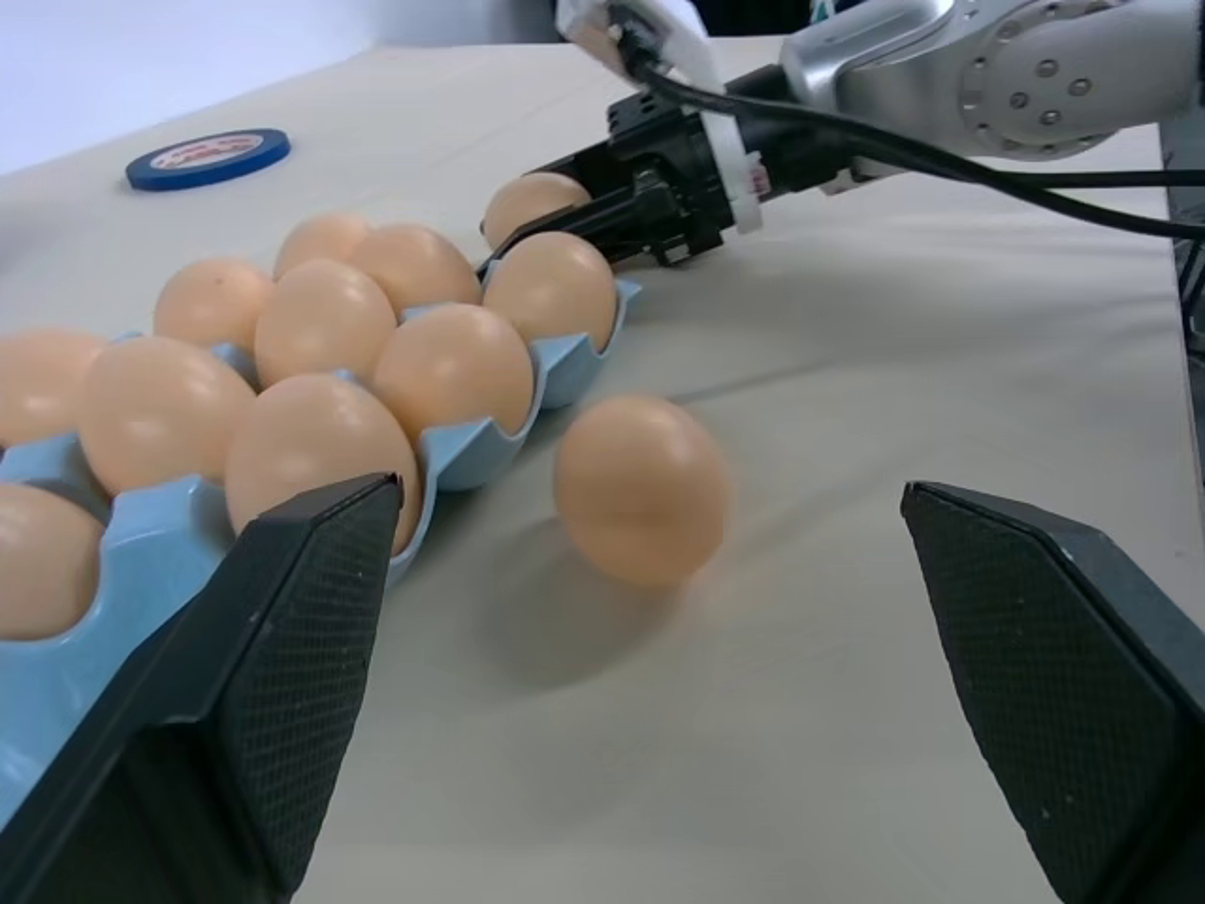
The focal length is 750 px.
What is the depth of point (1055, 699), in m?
0.071
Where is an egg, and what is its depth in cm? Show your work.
Location: (642, 481)
Endpoints: (575, 423), (709, 558)
Size in the image = sqrt((709 - 575)^2 + (558 - 423)^2) = 190 px
Actual size ≈ 4.5 cm
Depth = focal length * actual size / size in the image = 750 * 4.5 / 190 = 17.8 cm
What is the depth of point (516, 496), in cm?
22.1
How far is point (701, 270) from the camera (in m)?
0.323
